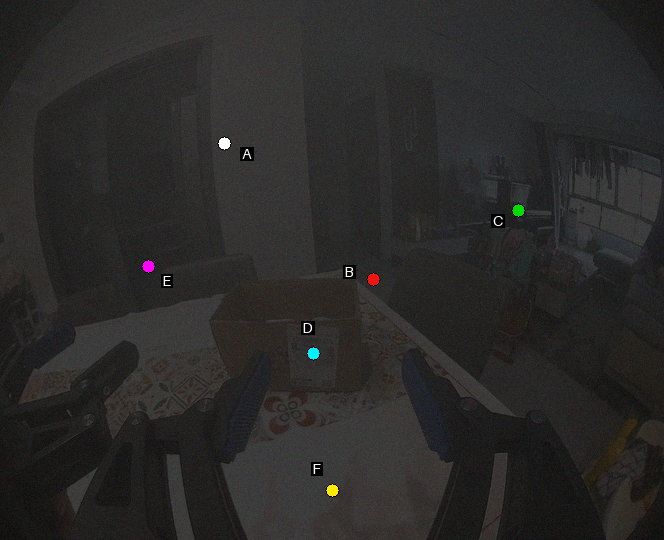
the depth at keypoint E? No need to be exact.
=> 2.9 m or so.
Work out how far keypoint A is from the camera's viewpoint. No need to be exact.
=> 1.2 m.
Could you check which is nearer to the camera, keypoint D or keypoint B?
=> Keypoint D is the nearer one.
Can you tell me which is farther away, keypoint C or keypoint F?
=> I think keypoint C.
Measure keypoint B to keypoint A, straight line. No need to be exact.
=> That's roughly 1.9 m.
